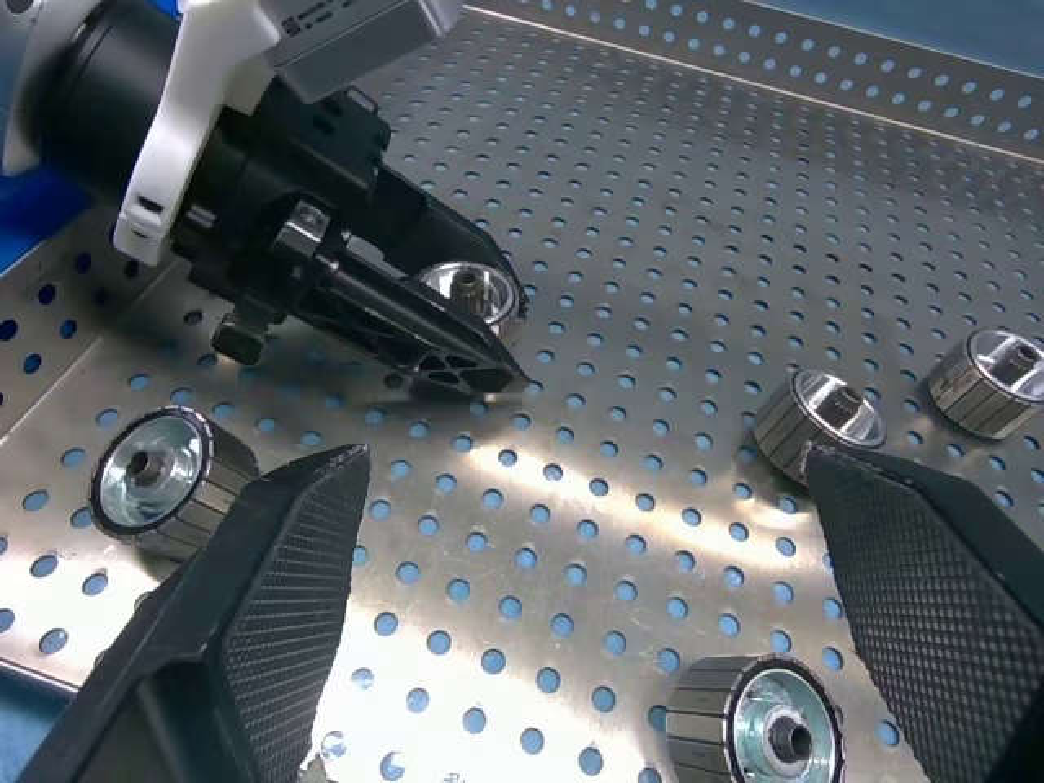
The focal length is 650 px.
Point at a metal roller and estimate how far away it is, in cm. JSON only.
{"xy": [168, 480], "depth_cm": 16.5}
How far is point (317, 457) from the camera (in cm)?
9.3
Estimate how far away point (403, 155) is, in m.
0.311
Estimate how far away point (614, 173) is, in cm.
33.0
